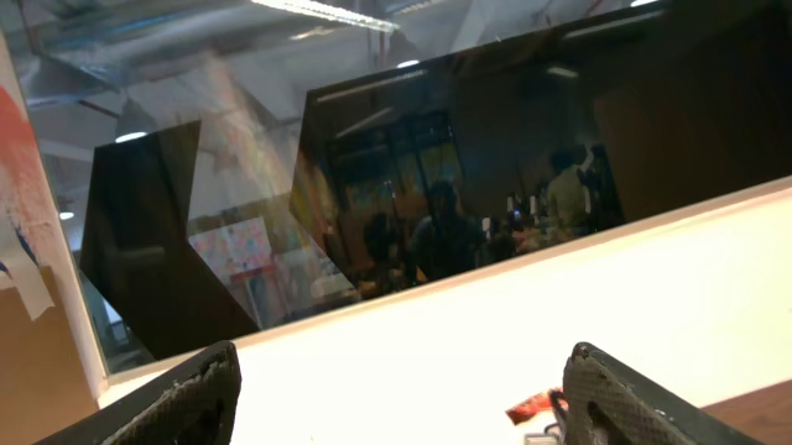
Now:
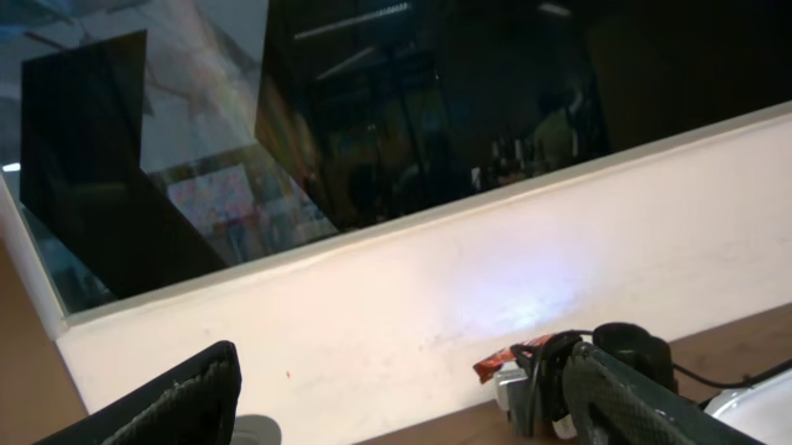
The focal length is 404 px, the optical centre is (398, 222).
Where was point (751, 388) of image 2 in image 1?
out of view
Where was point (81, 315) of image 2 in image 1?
[120, 375]
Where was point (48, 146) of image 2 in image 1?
[108, 219]
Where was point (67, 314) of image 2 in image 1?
[108, 374]
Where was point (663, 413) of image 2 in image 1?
on the gripper
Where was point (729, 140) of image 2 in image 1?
[730, 214]
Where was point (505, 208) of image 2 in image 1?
[519, 277]
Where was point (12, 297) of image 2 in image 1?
[65, 357]
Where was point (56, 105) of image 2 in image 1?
[119, 183]
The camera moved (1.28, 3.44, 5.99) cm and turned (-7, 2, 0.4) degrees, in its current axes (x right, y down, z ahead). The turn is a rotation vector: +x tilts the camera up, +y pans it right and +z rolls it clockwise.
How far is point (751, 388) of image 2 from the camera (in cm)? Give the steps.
Same point in image 1: out of view, so can't triangulate
Depth by eye ~ 33.5 cm
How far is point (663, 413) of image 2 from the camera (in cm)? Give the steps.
Same point in image 1: it moves with the camera, so can't triangulate
Depth by eye ~ 6.2 cm
